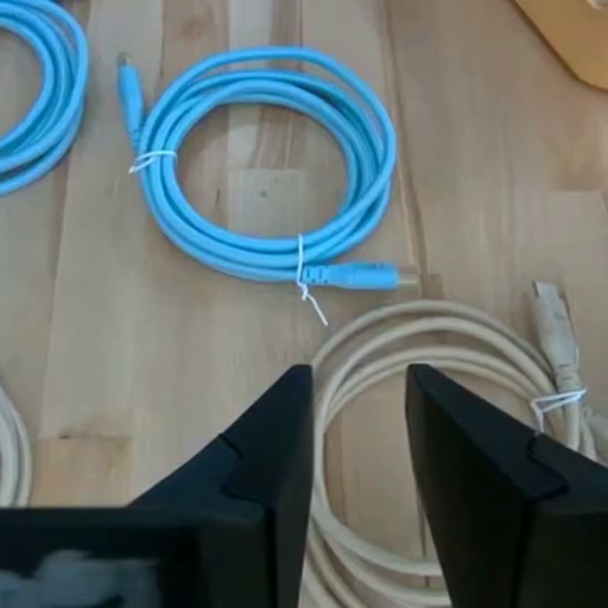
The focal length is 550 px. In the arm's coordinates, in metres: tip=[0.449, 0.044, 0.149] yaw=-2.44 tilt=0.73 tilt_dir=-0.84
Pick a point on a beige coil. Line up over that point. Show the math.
Beige coil: at (499, 352)
Where the gripper would land: (350, 462)
Offset right in the picture ~ 0.076 m
Offset up in the picture ~ 0.055 m
Picture right, in the arm's axes = (cos(yaw), sin(yaw)) = (cos(-2.44), sin(-2.44)) = (-0.764, -0.645)
Picture up, in the arm's axes = (-sin(yaw), cos(yaw)) = (0.645, -0.764)
Move = offset right * picture right + offset up * picture up = 0.076 * (-0.764, -0.645) + 0.055 * (0.645, -0.764) = (-0.023, -0.091) m
New position = tip + move = (0.449, 0.044) + (-0.023, -0.091) = (0.426, -0.047) m
Length of the move = sqrt((-0.023)**2 + (-0.091)**2) = 0.094 m
Lined up before moving (within 0.02 m)? 0.094 >= 0.02, so no
